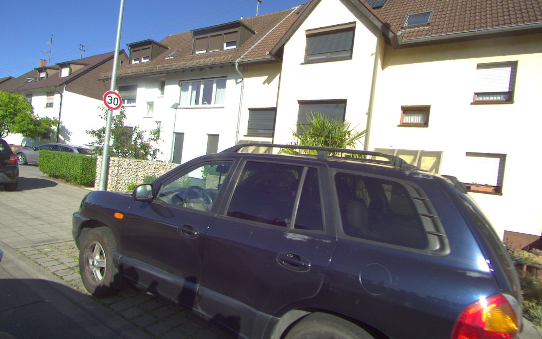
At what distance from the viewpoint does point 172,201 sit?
2.78m

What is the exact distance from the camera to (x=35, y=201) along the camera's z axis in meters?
7.31

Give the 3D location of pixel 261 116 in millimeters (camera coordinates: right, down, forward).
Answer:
(-434, -2438, 13886)

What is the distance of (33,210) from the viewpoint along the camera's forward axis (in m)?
6.36

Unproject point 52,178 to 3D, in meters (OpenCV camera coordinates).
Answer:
(-9.29, 0.37, 12.20)

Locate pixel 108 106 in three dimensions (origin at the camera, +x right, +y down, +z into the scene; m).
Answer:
(-5.20, -1.95, 9.26)

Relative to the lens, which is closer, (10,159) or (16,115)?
(10,159)

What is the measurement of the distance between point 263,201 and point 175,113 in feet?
52.9

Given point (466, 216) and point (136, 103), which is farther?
point (136, 103)

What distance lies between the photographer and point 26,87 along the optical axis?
29.2 meters

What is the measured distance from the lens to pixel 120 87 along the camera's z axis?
2018 cm

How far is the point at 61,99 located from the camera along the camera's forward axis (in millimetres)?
24967

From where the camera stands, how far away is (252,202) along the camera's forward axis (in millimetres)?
2118

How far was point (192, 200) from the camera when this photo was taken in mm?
2996

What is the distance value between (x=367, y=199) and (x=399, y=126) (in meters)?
9.70

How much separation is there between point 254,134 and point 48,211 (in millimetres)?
9080

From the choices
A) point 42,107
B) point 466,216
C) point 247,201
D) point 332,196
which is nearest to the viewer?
point 466,216

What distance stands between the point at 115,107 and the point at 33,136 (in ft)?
69.6

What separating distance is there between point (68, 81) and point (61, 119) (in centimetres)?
318

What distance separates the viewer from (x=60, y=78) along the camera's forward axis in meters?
26.9

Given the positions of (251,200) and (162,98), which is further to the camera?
(162,98)

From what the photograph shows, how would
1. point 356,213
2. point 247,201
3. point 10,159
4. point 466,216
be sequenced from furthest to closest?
point 10,159 → point 247,201 → point 356,213 → point 466,216

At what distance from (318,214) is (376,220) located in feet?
4.37
